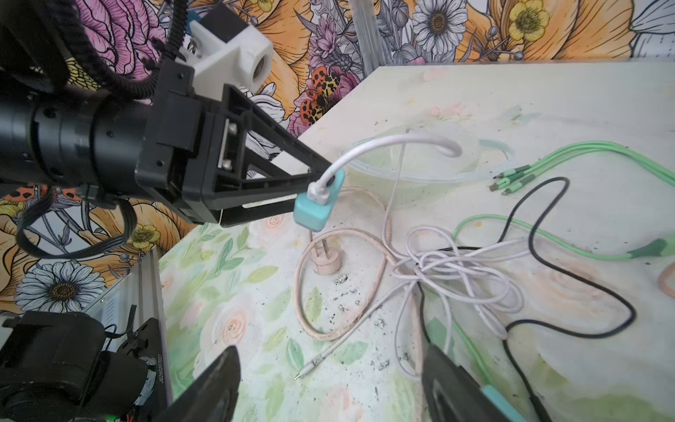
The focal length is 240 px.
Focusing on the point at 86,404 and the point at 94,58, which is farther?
the point at 86,404

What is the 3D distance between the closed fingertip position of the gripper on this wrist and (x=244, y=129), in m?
0.126

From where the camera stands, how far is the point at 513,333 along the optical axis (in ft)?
0.649

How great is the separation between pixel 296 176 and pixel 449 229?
20.7cm

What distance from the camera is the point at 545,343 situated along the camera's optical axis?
18.6cm

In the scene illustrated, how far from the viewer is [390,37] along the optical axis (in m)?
0.610

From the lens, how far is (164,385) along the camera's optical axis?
304 mm

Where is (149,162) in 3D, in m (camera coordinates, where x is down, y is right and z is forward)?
(-0.027, -0.085, 0.111)

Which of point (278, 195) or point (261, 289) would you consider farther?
point (261, 289)

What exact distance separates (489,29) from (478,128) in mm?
242

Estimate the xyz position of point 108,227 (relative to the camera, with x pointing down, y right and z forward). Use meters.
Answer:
(0.006, -0.454, 0.480)

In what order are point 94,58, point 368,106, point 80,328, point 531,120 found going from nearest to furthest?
point 94,58 → point 80,328 → point 531,120 → point 368,106

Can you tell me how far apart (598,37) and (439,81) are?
0.709 feet

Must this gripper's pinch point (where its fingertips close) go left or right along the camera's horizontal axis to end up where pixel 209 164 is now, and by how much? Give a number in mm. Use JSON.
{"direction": "left", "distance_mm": 63}

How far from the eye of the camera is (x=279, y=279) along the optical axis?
336mm

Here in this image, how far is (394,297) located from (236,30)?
0.263 m

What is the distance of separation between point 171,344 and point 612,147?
1.943 feet

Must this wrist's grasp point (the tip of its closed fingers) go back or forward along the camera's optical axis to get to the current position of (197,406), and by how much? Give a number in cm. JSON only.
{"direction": "back", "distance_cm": 3.1}

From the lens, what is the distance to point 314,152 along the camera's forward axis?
0.521ft

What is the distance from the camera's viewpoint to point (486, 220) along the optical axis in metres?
0.264

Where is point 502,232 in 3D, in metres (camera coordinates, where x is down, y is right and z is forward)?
(0.009, 0.180, 0.247)

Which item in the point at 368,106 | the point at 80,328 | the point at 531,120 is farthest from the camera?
the point at 368,106

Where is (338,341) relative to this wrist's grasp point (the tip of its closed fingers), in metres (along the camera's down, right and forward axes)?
(0.066, 0.009, 0.155)

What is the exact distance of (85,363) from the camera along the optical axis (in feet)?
0.767

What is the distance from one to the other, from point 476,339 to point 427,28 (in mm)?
605

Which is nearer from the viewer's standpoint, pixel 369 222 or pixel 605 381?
pixel 605 381

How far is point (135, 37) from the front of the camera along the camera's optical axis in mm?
401
